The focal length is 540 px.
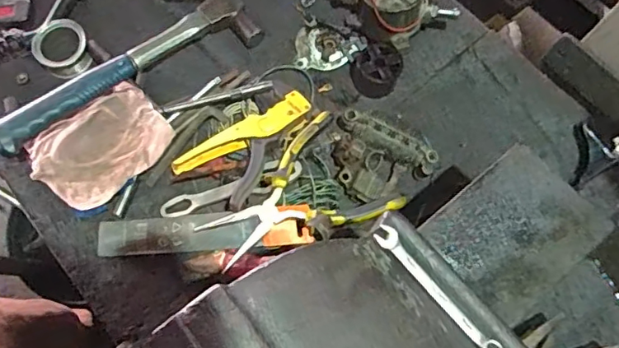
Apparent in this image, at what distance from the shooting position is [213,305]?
0.297 metres

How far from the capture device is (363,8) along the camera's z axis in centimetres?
67.8

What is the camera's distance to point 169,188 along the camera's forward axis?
600 mm

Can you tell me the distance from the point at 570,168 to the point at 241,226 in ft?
1.280

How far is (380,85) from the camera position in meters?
0.657

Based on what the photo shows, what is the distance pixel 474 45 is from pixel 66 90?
494 millimetres

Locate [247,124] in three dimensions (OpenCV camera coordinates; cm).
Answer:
(-6.8, -5.4, 59.0)

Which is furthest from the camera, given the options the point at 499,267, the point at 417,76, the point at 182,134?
the point at 417,76

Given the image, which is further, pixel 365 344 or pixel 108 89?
pixel 108 89

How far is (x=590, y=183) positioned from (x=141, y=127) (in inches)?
19.94

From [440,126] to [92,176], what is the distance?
40.5 cm

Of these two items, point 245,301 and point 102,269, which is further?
point 102,269

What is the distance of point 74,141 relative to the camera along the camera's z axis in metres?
0.576

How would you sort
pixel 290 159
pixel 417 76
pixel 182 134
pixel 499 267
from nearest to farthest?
pixel 499 267
pixel 290 159
pixel 182 134
pixel 417 76

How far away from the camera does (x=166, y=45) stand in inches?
25.00

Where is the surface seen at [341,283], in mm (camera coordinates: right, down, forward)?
(19, 67, 337)

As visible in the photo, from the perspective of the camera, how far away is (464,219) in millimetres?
457

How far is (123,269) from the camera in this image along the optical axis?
21.94 inches

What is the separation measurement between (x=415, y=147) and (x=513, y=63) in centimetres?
18.8

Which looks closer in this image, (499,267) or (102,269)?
(499,267)

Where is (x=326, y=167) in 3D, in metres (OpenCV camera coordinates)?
(0.019, -0.008, 0.624)

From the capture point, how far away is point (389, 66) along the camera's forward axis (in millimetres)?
636

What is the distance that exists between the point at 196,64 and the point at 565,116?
444 mm
